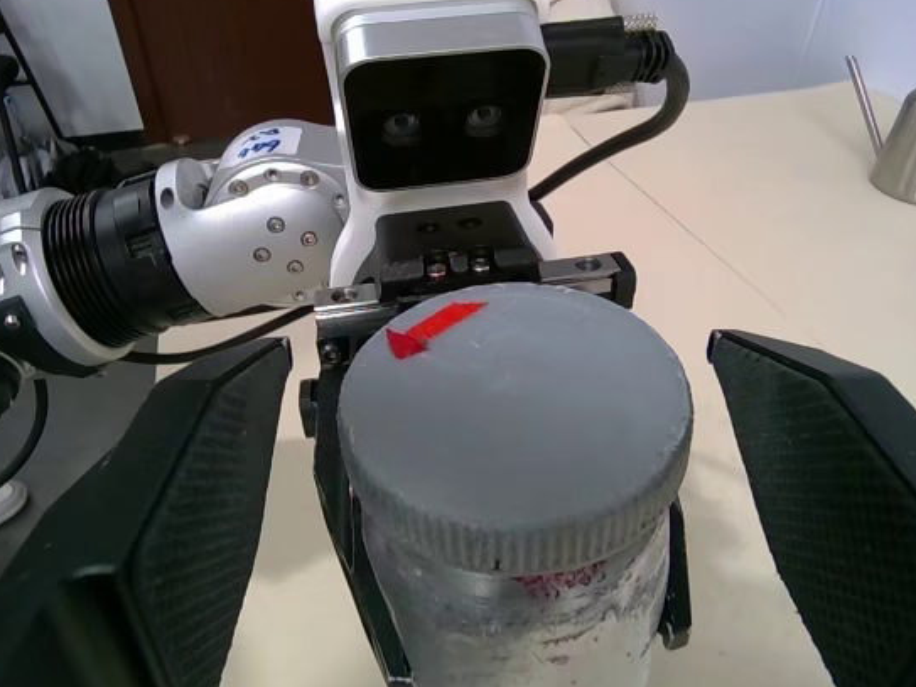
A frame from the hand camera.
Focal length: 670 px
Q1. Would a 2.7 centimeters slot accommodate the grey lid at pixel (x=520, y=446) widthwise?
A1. no

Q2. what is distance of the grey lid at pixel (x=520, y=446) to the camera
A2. 8.4 centimeters

